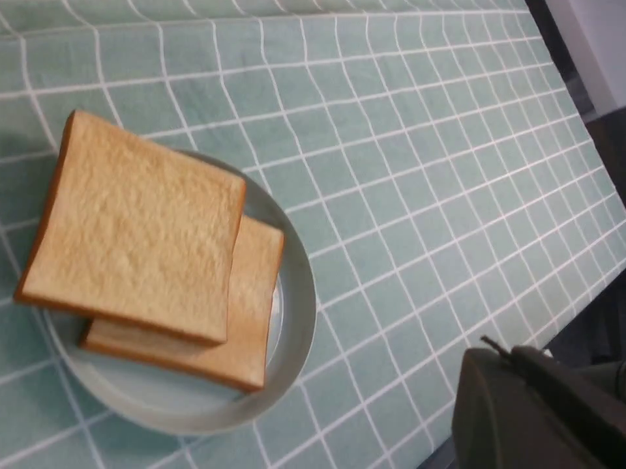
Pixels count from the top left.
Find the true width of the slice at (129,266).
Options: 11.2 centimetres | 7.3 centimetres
11.2 centimetres
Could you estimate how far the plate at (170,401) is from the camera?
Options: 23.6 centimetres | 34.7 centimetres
34.7 centimetres
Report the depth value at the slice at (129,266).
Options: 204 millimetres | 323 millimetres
323 millimetres
